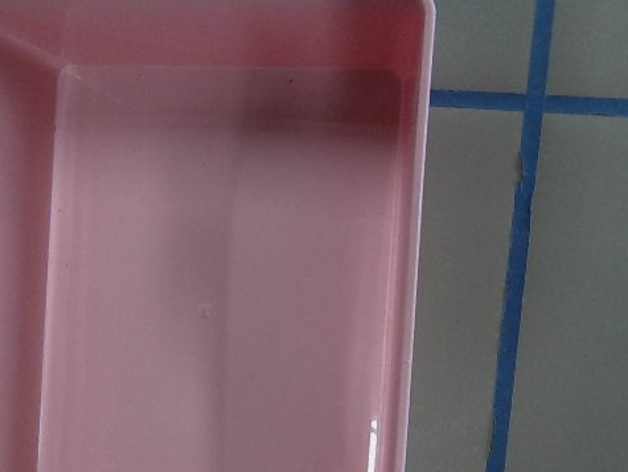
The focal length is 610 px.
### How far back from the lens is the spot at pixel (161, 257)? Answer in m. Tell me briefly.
Roughly 0.384 m from the viewpoint.

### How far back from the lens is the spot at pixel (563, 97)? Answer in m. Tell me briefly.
Roughly 0.360 m from the viewpoint.

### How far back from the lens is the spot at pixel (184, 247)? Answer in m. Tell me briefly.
Roughly 0.383 m from the viewpoint.

